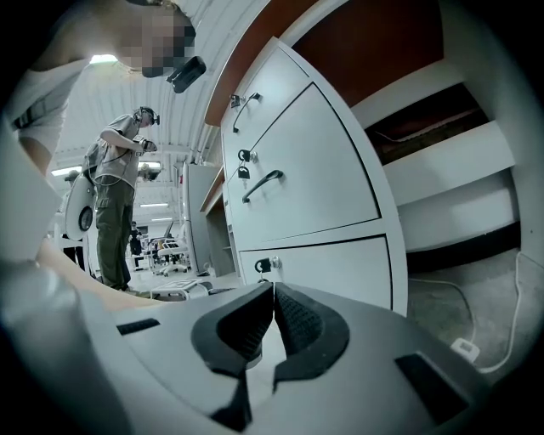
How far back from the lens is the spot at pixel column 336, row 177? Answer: Close to 11.4 centimetres.
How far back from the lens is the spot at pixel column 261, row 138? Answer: Close to 20.2 centimetres.
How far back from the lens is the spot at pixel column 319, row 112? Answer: Close to 11.5 centimetres.
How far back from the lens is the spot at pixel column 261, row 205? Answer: Close to 21.7 centimetres.
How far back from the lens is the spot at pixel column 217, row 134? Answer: Close to 223.3 centimetres.
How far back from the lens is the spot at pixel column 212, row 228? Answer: Close to 122.8 centimetres.
